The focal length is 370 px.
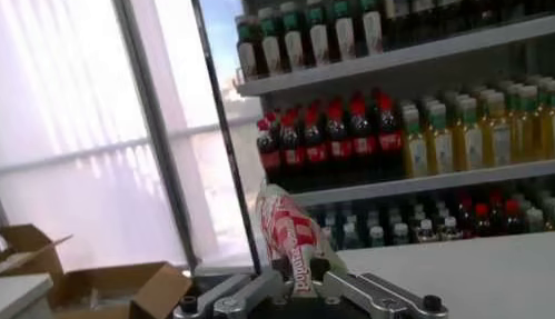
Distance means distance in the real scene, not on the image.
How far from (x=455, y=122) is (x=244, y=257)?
1.350 metres

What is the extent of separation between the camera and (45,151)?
2.137 meters

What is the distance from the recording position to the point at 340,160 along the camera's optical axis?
1095 mm

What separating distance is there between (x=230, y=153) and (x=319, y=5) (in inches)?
19.21

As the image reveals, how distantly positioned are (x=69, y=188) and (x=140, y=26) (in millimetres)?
1067

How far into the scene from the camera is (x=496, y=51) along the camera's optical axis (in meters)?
1.234

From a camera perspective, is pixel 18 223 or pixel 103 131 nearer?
pixel 103 131

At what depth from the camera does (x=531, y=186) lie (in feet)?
3.822

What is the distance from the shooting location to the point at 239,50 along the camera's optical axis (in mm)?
1101

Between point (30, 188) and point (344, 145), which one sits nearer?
point (344, 145)

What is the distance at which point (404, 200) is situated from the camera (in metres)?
1.286

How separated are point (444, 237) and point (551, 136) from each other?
1.275ft

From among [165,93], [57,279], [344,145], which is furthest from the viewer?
[57,279]

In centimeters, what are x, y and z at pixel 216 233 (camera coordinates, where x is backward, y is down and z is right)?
(-202.1, 41.5, -34.0)

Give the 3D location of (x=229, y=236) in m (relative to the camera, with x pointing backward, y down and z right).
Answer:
(-2.006, 0.424, -0.263)

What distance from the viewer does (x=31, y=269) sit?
2.011 metres

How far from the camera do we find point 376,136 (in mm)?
1077
